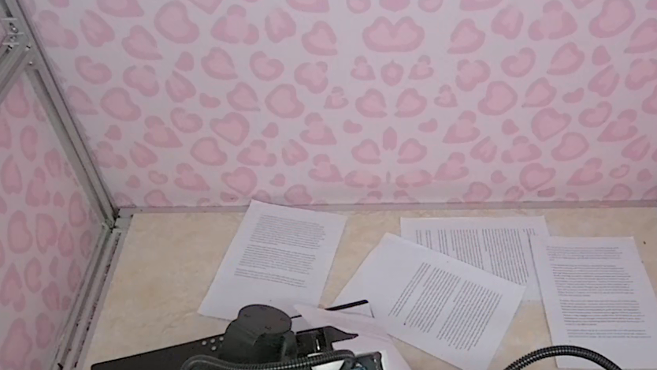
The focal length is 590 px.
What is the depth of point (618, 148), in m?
1.17
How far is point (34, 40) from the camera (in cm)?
95.9
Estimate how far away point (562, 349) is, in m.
0.57
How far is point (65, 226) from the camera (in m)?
1.13
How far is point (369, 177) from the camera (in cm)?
121.7
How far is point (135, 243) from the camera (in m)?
1.19
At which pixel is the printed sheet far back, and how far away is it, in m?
(518, 243), 1.175 m
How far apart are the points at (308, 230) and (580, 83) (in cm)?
57.9
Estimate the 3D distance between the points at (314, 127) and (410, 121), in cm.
18.2
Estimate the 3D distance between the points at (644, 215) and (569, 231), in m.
0.18
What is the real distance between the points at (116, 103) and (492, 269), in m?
0.76
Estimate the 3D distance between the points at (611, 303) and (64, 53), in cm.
105.4
